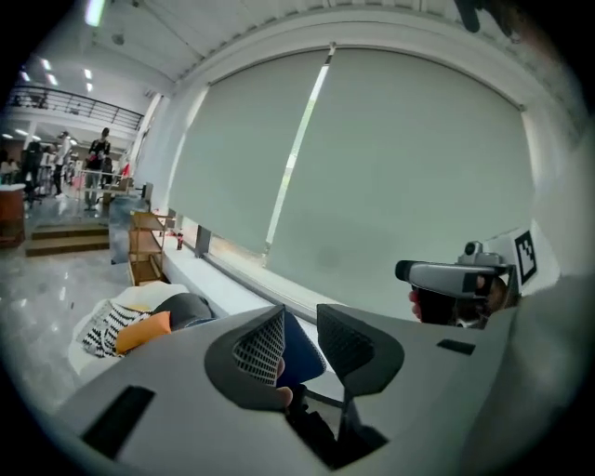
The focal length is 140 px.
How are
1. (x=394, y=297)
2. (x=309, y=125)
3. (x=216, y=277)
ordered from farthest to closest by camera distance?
(x=216, y=277)
(x=309, y=125)
(x=394, y=297)

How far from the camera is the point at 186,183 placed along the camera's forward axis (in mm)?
1214

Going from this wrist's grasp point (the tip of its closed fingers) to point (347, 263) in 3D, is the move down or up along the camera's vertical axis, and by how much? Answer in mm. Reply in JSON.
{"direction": "down", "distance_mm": 87}

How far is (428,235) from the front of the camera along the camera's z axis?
1.779ft

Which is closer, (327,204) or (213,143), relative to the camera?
(327,204)

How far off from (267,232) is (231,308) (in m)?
0.536

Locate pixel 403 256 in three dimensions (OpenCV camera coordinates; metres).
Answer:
(0.520, 0.097, 0.590)

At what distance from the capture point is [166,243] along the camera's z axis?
124.1 cm

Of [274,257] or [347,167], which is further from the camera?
[274,257]

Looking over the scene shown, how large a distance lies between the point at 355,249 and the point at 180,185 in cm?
184.0

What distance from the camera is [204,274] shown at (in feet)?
3.329

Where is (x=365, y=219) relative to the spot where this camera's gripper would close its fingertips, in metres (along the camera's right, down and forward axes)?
(0.328, -0.135, 0.542)

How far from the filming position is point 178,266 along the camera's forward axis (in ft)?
3.189

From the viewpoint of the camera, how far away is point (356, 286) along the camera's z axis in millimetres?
674

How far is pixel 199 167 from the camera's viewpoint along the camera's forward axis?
3.678ft

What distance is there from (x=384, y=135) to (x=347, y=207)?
0.463 metres

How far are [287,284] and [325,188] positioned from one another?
809 millimetres

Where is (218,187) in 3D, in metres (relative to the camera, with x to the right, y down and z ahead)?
(-0.635, -0.395, 1.007)

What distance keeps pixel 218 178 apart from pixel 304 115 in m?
0.807

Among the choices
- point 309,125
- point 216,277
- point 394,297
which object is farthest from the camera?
point 216,277

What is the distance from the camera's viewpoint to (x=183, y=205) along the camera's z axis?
1.231 meters

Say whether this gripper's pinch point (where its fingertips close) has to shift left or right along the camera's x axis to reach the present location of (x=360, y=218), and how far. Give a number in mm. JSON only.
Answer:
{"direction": "right", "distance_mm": 302}

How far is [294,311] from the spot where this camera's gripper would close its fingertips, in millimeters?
928

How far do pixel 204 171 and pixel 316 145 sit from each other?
1.030m

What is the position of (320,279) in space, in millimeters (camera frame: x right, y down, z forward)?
(122, 235, 741)

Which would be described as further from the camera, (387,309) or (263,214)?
(263,214)

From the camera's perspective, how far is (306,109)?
73.1 cm
